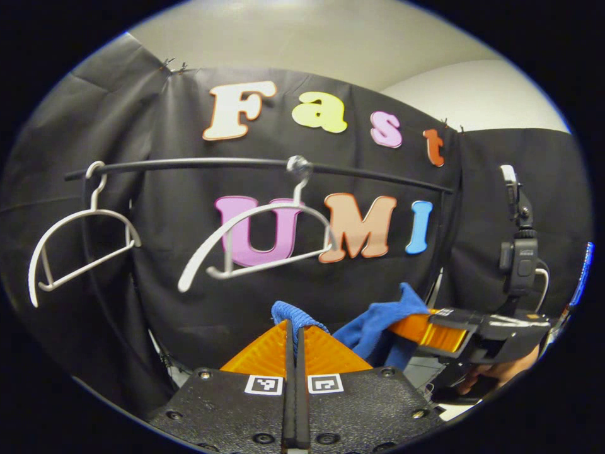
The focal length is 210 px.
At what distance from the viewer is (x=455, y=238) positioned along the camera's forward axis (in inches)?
34.99

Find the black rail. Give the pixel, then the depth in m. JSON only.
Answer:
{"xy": [268, 163], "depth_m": 0.295}

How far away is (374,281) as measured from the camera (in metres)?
0.824

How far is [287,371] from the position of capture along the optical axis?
0.071 metres

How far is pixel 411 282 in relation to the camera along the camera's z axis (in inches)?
34.13

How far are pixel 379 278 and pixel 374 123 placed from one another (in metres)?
0.787

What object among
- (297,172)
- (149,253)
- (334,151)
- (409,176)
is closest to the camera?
(297,172)

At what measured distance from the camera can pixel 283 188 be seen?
2.283 feet

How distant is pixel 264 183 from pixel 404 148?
2.245ft

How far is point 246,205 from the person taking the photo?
26.51 inches

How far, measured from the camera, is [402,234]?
2.767ft

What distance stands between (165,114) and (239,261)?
0.742 m

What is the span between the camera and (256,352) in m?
0.088

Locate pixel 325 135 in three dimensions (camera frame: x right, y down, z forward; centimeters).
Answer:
(9.2, -39.9, 70.4)

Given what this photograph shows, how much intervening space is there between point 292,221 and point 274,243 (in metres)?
0.109

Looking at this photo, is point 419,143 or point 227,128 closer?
point 227,128

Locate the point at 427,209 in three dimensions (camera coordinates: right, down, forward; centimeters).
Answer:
(61.8, -10.3, 85.7)

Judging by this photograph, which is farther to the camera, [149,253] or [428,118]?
[428,118]

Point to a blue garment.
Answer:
(374, 329)
